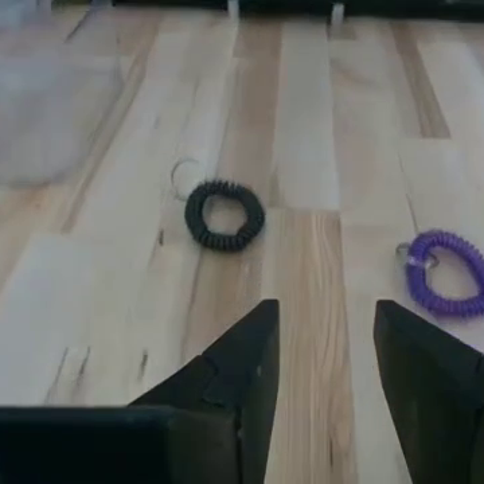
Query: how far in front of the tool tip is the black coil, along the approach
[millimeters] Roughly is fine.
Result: 127 mm
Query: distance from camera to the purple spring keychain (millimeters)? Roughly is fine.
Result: 230 mm
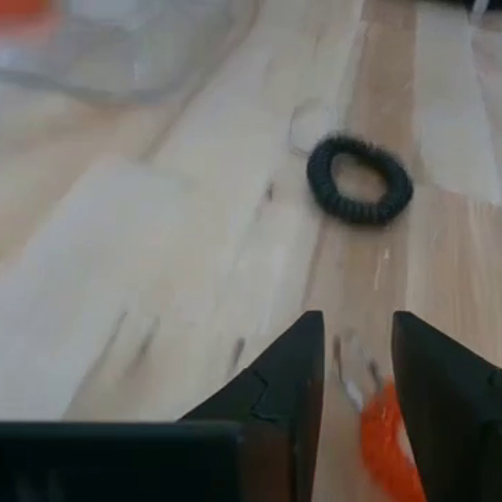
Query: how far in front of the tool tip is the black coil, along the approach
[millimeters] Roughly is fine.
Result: 76 mm
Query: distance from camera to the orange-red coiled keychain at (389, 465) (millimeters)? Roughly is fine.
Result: 112 mm
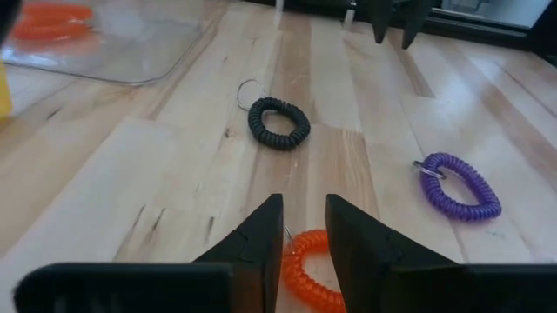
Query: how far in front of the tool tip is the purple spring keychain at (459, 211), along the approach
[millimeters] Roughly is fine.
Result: 50 mm
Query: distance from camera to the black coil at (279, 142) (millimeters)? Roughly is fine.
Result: 191 mm
